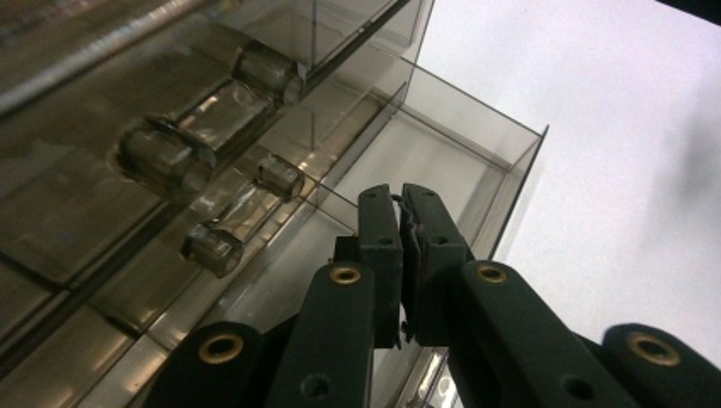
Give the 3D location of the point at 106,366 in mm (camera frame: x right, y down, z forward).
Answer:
(-57, 36, 81)

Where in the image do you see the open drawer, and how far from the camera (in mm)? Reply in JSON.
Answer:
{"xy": [459, 160], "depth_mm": 178}

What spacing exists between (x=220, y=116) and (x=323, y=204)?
0.093 meters

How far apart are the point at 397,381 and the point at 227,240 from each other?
0.078m

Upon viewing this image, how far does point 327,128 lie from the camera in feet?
0.408

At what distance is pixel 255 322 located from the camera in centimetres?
12.7

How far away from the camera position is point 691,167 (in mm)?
198

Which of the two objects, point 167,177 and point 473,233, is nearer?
point 167,177

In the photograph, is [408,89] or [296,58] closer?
[296,58]

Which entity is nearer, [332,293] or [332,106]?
[332,293]

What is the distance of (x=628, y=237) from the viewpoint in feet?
0.554

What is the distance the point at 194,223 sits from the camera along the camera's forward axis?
0.271ft

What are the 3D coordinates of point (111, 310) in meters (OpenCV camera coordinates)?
(-0.050, 0.021, 0.073)

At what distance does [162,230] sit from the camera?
74mm

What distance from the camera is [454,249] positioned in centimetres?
5.9

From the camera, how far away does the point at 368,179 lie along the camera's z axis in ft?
0.544

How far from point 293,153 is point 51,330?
0.068 metres
